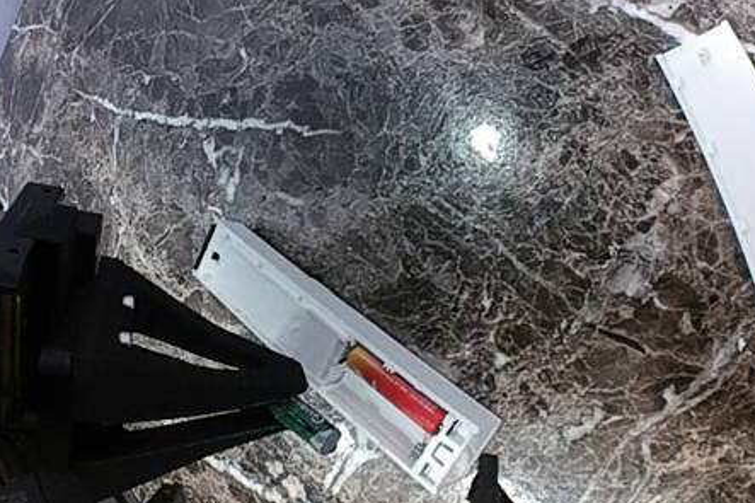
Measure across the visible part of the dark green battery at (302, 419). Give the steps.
Physical span ≈ 2.2 cm
Opposite edges: (281, 404), (336, 445)
Span in the image = √((336 − 281)² + (445 − 404)²) = 69 px
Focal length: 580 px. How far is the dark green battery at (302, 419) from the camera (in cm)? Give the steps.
Depth = focal length × physical span ÷ span in the image = 580 × 2.2 ÷ 69 = 18.5 cm
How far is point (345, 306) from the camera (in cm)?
22.9
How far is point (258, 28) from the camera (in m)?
0.301
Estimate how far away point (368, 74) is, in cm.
24.9
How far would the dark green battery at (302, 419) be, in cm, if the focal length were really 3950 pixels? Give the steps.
Depth = focal length × physical span ÷ span in the image = 3950 × 2.2 ÷ 69 = 125.9 cm
